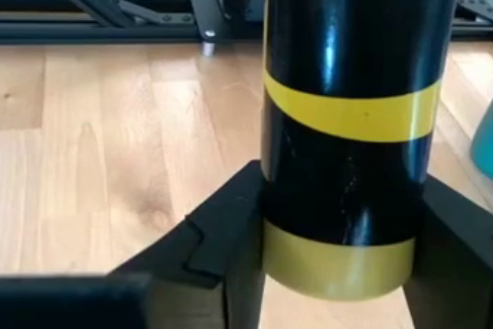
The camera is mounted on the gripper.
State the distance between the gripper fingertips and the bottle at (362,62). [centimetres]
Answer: 4.3 centimetres.
